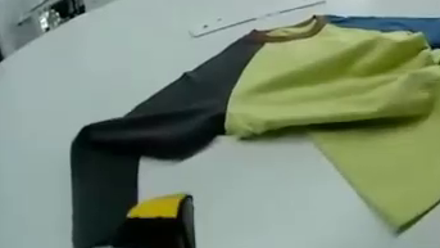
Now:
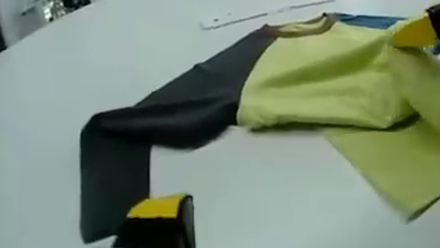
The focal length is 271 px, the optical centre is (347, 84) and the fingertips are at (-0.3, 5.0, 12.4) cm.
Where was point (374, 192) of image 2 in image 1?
[364, 203]
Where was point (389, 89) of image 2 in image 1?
[381, 91]
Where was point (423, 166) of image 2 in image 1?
[416, 173]
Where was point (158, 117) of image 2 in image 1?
[145, 129]
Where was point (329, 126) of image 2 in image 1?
[318, 132]
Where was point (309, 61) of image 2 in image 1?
[298, 65]
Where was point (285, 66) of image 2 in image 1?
[274, 71]
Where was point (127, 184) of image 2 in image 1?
[117, 195]
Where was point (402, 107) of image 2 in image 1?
[394, 109]
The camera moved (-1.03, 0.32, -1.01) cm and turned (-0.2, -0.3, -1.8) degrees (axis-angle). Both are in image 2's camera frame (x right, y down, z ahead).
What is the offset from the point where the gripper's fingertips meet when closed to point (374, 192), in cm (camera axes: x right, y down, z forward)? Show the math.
In image 1: (364, 203)
Lens distortion: too large to triangulate
Estimated depth ~ 21.5 cm
Right of the camera ~ 2.3 cm
Down from the camera ~ 9.1 cm
Offset = (right, down, depth) - fingertips = (2.3, 9.1, 21.5) - (-0.3, 5.0, 12.4) = (2.6, 4.1, 9.1) cm
Would closing now pinch that exact spot? no
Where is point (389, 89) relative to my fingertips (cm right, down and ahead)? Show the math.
In image 1: (381, 91)
Lens distortion: small
Without the rotation = (381, 91) rotated by (0.2, 0.3, 1.8) degrees = (382, 91)
Parallax in x = 382 - 389 = -7 px, too small to triangulate
Estimated depth ~ 29.4 cm
Right of the camera = (x - centre x) * depth / focal length = (389 - 347) * 29.4 / 271 = 4.6 cm
Down from the camera = (y - centre y) * depth / focal length = (89 - 84) * 29.4 / 271 = 0.5 cm
Offset = (right, down, depth) - fingertips = (4.6, 0.5, 29.4) - (-0.3, 5.0, 12.4) = (4.9, -4.5, 17.0) cm
Would closing now pinch that exact spot? no
